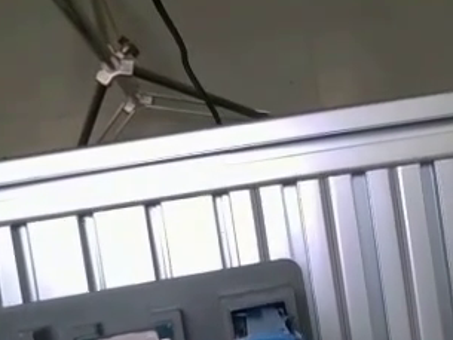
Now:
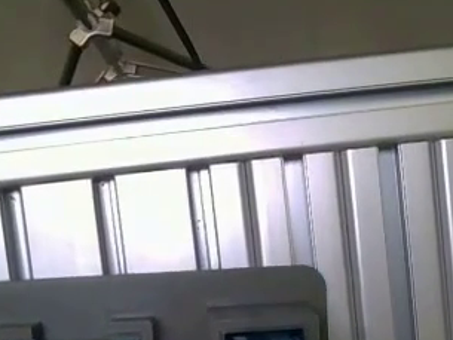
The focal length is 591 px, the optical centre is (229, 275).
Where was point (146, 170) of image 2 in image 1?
[182, 197]
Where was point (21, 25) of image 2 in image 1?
[45, 63]
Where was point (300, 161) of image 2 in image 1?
[295, 186]
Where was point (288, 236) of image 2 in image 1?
[287, 243]
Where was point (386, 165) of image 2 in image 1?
[359, 186]
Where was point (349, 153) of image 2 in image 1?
[331, 179]
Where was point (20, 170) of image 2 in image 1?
[89, 201]
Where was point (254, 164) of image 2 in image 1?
[262, 189]
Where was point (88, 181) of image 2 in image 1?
[141, 207]
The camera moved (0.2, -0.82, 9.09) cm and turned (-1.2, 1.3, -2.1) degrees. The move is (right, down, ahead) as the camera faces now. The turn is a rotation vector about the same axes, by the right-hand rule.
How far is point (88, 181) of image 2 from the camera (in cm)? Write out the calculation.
Match in image 1: (141, 207)
Lens distortion: small
Without the rotation = (141, 207) rotated by (1.2, -1.3, 2.1) degrees = (130, 191)
Disparity in x = 130 − 88 = 42 px
Pixels from centre = 130 − 229 = -99 px
Depth = (focal length × move right − pixels from centre × move ahead) ÷ disparity = (591 × 0.2 − (-99) × 9.09) ÷ 42 = (118.2 − (-899.91)) ÷ 42 = 1018.11 ÷ 42 = 24.2 cm
